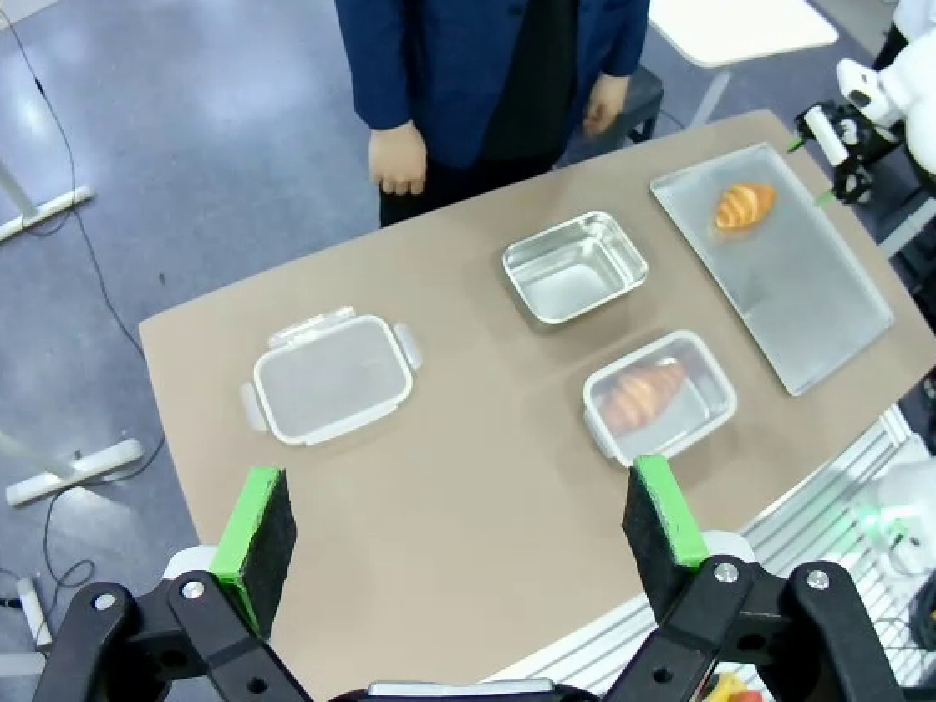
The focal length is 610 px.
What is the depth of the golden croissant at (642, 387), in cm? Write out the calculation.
Actual size ~ 7.2 cm
Endpoints: (636, 368), (653, 419)
Size in pixels = sqrt((653 - 636)**2 + (419 - 368)**2) = 54 px
Distance from the camera = focal length * actual size / size in pixels = 610 * 7.2 / 54 = 81.3 cm
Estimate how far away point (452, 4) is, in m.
0.642
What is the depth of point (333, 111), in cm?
212.7
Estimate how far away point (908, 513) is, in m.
0.779
